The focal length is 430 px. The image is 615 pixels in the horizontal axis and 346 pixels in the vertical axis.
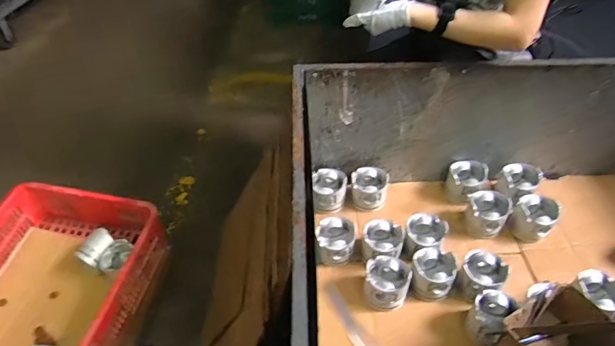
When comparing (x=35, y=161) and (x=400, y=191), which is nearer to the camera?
(x=400, y=191)

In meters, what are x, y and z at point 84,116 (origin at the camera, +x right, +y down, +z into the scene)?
(-0.724, -0.184, 1.392)

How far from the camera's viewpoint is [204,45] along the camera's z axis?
256.6 centimetres

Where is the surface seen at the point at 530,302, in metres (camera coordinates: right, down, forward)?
(0.389, 0.226, 0.745)

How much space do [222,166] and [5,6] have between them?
1.69 metres

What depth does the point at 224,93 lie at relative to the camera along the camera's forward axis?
2.05m

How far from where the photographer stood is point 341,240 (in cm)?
100.3

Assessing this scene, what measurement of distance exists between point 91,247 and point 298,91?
70.0cm

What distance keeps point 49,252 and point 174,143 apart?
1.713ft

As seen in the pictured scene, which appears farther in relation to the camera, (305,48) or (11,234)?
(305,48)

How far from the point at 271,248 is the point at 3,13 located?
7.516 feet

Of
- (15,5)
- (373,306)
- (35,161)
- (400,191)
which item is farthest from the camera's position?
(15,5)

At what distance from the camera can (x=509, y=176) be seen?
1070 millimetres

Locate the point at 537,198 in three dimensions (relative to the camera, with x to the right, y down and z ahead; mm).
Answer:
(537, 59, 997)

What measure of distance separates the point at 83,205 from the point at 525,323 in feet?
3.59

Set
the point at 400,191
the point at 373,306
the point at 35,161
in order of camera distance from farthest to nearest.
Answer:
the point at 35,161 > the point at 400,191 > the point at 373,306

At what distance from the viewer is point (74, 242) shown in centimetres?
122.1

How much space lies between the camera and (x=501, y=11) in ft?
2.86

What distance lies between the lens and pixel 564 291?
2.509 ft

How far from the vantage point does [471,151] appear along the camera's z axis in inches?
46.14

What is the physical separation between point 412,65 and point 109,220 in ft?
2.98

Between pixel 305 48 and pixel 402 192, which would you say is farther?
pixel 305 48

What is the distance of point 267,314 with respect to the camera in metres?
0.75
